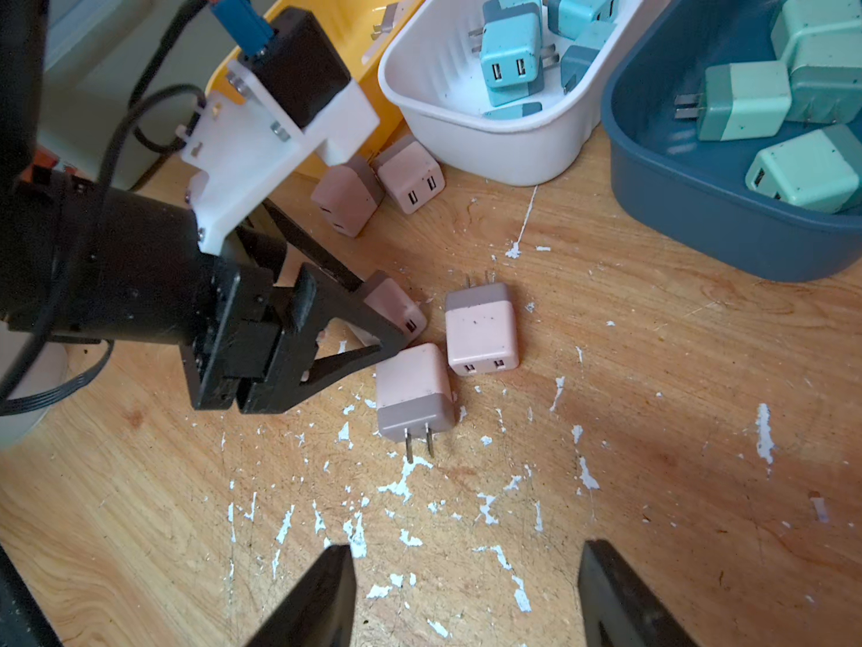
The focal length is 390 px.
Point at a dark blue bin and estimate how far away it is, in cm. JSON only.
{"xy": [677, 182], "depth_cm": 19.9}
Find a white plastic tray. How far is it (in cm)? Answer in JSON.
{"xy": [429, 74], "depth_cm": 33.2}
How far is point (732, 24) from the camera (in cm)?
29.7
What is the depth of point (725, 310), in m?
0.226
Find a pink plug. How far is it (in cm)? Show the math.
Position in the image: (348, 195)
Edges: (328, 222), (369, 166)
Size in the image = √((369 − 328)² + (222 − 166)²) = 69 px
Actual size ≈ 5.0 cm
Depth = focal length × actual size ÷ size in the image = 390 × 5.0 ÷ 69 = 28.3 cm
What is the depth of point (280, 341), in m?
0.167
